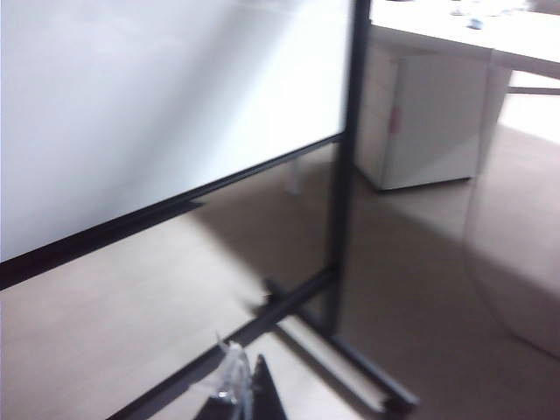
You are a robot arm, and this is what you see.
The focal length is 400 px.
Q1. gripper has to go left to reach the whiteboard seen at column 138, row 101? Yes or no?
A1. yes

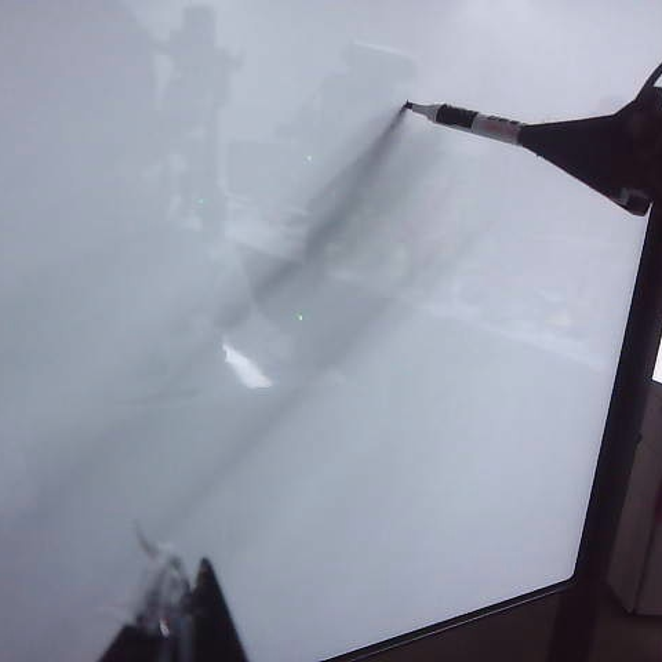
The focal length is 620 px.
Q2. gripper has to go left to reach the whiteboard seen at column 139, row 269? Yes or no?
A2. yes

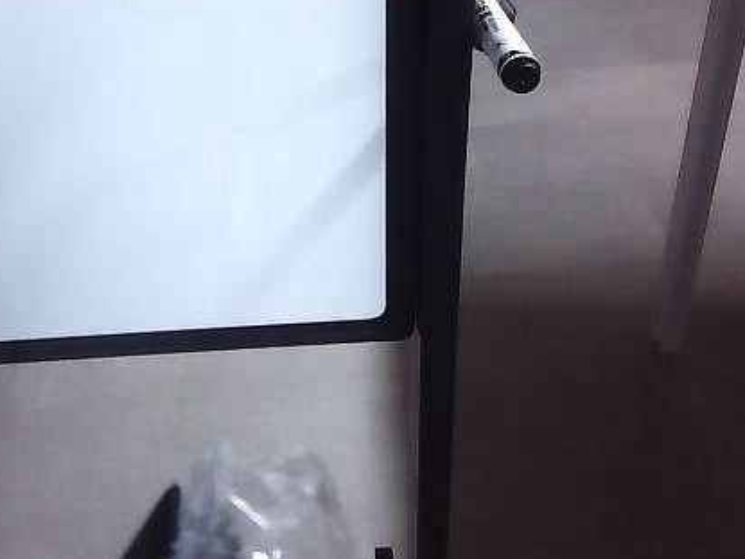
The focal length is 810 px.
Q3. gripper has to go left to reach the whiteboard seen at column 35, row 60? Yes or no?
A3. yes

